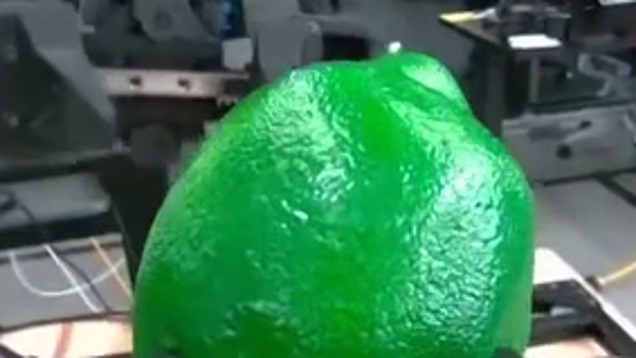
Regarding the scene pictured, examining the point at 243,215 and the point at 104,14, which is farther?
the point at 104,14

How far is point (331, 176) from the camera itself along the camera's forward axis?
0.098 meters

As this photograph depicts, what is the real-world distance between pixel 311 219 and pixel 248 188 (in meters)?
0.010

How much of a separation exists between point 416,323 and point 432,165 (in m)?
0.021

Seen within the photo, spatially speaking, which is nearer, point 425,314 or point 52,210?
point 425,314

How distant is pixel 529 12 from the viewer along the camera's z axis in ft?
8.230

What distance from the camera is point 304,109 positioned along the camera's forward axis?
10.4 centimetres

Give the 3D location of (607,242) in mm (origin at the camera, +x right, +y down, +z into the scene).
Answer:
(1043, 233, 2690)

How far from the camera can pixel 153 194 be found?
94.6 centimetres

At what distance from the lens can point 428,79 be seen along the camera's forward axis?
0.384 ft

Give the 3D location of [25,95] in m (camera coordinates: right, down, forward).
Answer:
(-0.096, -0.027, 0.238)

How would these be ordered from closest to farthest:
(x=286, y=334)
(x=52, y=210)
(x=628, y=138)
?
(x=286, y=334), (x=52, y=210), (x=628, y=138)

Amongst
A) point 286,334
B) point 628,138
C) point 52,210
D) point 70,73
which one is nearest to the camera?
point 286,334

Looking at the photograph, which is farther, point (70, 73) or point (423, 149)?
point (70, 73)

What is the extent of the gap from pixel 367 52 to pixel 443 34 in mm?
3502

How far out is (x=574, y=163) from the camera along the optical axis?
3.358 metres

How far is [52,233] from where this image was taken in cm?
95.5

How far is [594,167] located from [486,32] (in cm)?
109.2

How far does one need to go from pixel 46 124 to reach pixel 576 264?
2530mm

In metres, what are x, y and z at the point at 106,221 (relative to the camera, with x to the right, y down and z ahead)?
(-0.289, 0.059, 0.976)

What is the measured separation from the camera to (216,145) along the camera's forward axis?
0.353 ft

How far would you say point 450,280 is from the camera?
95 millimetres

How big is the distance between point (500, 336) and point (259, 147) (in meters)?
0.042
